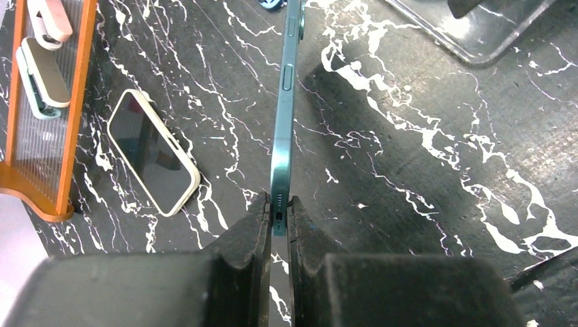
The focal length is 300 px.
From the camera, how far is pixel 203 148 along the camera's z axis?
12.44 inches

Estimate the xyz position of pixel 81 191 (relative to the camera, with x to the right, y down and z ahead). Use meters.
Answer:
(-0.306, 0.037, 0.441)

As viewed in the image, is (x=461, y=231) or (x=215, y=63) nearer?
(x=461, y=231)

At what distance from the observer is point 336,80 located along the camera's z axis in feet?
0.789

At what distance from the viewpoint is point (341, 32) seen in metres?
0.234

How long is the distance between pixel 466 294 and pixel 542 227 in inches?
8.52

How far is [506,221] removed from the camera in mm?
196

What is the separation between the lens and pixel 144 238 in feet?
1.248

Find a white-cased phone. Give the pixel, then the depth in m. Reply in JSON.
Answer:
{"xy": [153, 151], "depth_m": 0.337}

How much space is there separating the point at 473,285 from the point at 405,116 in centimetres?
20.6

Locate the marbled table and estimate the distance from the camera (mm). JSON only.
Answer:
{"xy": [409, 170], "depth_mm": 222}

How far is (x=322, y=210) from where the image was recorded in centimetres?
25.9

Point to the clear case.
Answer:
(477, 34)

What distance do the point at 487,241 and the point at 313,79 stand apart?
17.8 centimetres

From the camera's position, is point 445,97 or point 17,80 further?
point 17,80

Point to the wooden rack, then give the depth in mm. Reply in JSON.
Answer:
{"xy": [68, 136], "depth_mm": 397}

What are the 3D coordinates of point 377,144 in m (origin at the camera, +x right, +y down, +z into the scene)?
(0.074, -0.017, 0.231)

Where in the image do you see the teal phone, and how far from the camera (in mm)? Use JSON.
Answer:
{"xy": [284, 116], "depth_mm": 129}

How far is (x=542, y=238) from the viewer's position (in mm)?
188

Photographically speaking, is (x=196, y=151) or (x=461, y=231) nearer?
(x=461, y=231)

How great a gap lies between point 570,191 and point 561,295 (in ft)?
0.222

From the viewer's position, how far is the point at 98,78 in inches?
15.40
